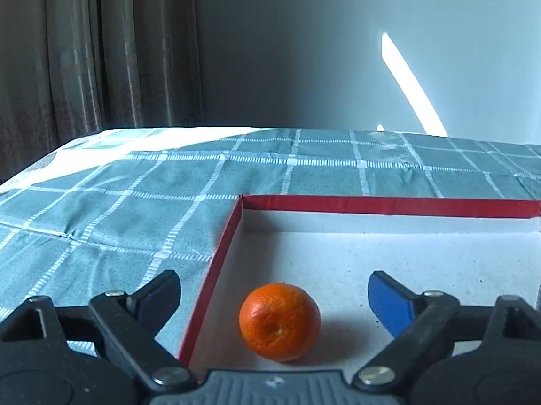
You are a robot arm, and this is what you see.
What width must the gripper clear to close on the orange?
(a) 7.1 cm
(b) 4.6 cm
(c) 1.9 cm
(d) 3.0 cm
(b)
